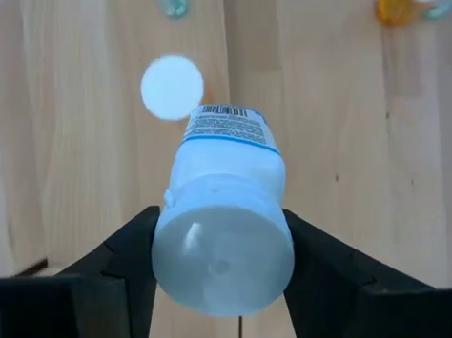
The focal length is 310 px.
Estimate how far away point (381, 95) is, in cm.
29.7
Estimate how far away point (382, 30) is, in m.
0.292
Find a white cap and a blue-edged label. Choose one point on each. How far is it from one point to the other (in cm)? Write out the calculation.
White cap: pixel (173, 88), depth ≈ 21.6 cm
Blue-edged label: pixel (229, 125), depth ≈ 11.6 cm
Gap in the image plane ≈ 5.0 cm
Depth gap = 21.6 - 11.6 = 10.0 cm
Straight-line distance = sqrt(gap in the image plane^2 + depth gap^2) = sqrt(5.0^2 + 10.0^2) = 11.2 cm
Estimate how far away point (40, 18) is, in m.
0.296
